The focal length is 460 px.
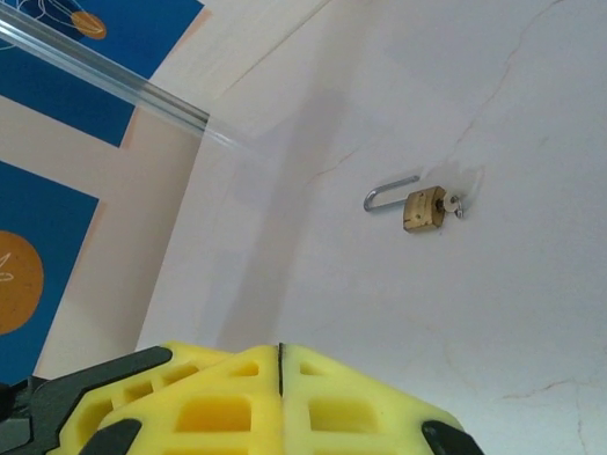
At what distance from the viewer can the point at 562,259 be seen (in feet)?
0.80

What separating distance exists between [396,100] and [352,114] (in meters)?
0.06

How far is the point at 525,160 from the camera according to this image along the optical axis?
0.28 m

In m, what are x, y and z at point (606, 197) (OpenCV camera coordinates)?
(0.154, -0.016, 0.239)

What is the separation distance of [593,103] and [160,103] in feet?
2.57

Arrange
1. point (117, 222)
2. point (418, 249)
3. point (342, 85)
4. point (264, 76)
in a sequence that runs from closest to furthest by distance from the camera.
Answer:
1. point (418, 249)
2. point (342, 85)
3. point (264, 76)
4. point (117, 222)

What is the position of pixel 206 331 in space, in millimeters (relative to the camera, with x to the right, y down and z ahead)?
(-117, 125, 548)

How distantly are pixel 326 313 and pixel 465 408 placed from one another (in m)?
0.14

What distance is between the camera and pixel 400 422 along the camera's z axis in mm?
65

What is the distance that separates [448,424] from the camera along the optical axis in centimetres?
6.6

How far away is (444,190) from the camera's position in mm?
323

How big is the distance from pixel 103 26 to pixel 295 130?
1.458ft

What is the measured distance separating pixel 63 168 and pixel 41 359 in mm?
317

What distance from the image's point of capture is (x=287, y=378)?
77 millimetres

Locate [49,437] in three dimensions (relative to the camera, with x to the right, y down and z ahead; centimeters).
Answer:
(-6.7, 5.5, 11.7)

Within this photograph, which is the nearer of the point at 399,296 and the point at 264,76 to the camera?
the point at 399,296

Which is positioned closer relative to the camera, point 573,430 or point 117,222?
point 573,430

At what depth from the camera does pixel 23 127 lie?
0.74 m

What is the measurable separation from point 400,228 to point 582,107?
13.9 cm

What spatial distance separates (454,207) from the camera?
307 mm

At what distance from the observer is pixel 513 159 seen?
29.0cm

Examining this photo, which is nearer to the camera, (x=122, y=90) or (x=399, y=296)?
(x=399, y=296)

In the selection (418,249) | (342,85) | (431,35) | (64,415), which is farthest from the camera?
(342,85)
